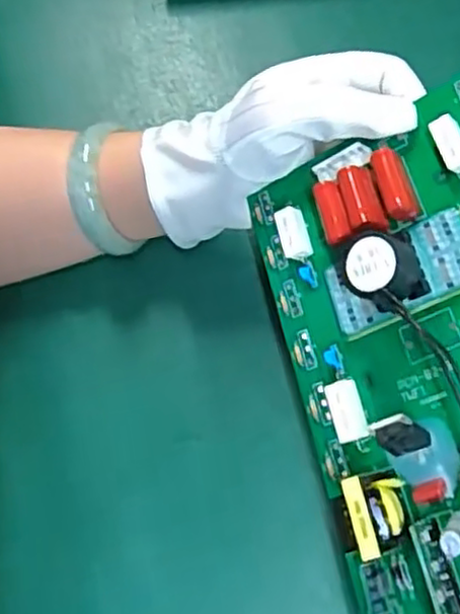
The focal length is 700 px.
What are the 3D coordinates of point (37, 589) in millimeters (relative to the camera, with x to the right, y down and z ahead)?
(-86, 123, 374)

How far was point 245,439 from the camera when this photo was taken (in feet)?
1.255

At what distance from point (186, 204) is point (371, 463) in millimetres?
137

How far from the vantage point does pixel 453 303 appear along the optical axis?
271mm

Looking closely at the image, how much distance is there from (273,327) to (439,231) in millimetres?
138

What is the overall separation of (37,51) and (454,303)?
33.5 centimetres

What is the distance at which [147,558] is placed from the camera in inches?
14.81

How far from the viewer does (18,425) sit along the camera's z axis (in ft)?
1.274

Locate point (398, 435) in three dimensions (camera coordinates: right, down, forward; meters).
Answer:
(0.062, 0.043, 0.264)

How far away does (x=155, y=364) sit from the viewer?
15.42 inches

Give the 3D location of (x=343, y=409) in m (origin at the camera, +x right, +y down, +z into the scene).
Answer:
(0.046, 0.037, 0.289)

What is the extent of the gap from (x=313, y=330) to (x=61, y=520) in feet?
0.527

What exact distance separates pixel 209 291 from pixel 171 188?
0.273ft

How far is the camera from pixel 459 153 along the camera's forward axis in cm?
26.3

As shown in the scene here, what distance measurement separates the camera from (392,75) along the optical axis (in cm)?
29.3

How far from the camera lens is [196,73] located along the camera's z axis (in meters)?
0.433

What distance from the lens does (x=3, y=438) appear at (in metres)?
0.388
